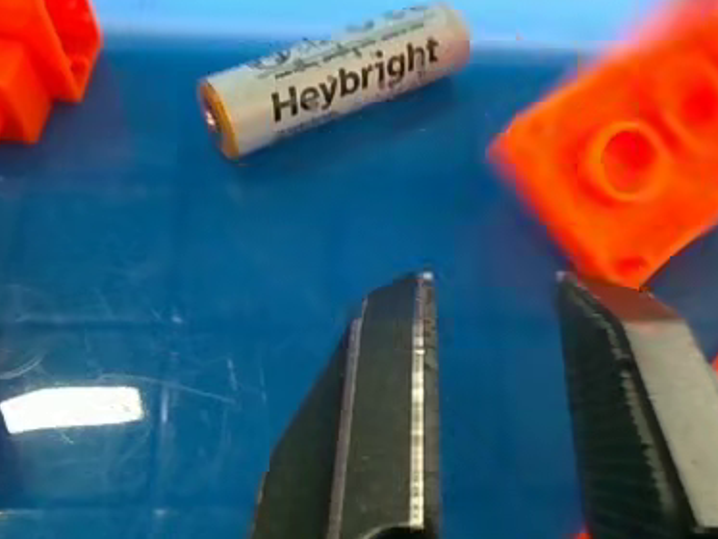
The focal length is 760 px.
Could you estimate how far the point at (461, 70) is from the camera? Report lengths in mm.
Looks like 158 mm.
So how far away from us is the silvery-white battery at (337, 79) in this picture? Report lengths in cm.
Depth: 14.6 cm.
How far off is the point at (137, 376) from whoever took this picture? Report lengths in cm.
12.9 cm from the camera.
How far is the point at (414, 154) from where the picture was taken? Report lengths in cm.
Approximately 15.2 cm.
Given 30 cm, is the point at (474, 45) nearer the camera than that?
yes
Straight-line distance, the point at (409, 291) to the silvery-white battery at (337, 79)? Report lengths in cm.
It comes to 6.3 cm.
